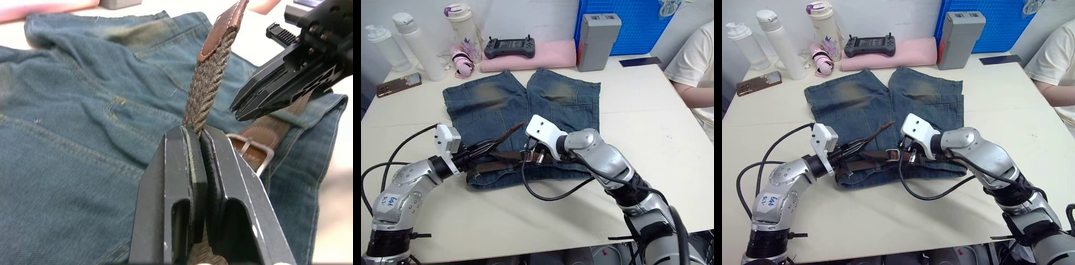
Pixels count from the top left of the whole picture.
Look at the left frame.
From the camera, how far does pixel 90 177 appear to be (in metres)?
0.17

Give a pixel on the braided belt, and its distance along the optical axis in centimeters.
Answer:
(212, 72), 8.7 centimeters

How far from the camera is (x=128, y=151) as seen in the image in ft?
0.65

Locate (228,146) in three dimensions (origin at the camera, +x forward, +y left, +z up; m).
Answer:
(0.071, -0.017, -0.005)

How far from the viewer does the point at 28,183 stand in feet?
0.54

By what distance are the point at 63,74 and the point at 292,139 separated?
0.27 metres

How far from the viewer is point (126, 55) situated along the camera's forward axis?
0.32 meters

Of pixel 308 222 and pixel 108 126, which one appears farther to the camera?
pixel 108 126

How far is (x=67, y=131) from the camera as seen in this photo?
20.9 cm

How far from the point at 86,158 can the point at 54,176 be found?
28 mm

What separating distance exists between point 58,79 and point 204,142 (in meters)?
0.24

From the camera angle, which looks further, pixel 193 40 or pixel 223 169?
pixel 193 40

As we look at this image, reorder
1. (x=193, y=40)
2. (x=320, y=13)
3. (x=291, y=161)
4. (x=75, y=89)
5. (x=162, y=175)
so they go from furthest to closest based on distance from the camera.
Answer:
(x=193, y=40)
(x=75, y=89)
(x=291, y=161)
(x=320, y=13)
(x=162, y=175)

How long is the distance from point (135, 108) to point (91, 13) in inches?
13.30

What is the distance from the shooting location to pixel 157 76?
0.30 metres

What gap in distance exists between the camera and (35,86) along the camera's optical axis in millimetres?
240

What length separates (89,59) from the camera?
0.955 ft

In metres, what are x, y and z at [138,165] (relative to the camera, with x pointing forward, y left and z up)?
(0.188, 0.032, -0.030)
